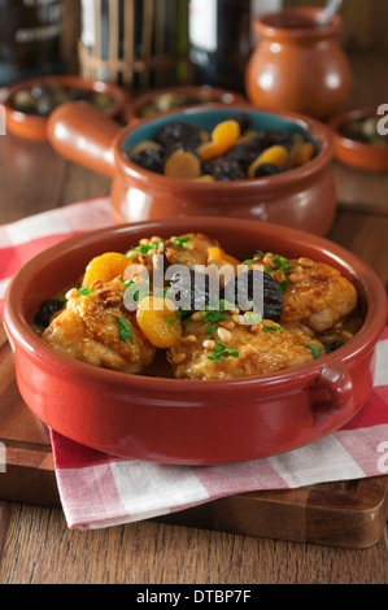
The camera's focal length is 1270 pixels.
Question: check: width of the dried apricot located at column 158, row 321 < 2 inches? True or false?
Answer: True

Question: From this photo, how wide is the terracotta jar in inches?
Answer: About 4.3 inches.

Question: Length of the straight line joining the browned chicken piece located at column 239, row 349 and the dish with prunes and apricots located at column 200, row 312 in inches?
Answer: Best guess: 2.0 inches.

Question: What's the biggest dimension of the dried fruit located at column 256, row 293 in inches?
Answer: 1.6 inches end to end.

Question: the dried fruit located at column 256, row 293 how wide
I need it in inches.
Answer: It measures about 1.1 inches.

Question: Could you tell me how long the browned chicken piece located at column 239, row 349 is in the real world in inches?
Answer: My estimate is 3.8 inches.

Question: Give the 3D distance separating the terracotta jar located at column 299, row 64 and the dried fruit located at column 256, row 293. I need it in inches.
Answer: Roughly 21.5 inches.

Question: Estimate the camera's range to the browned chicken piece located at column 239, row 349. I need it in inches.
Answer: Maybe 31.6 inches.

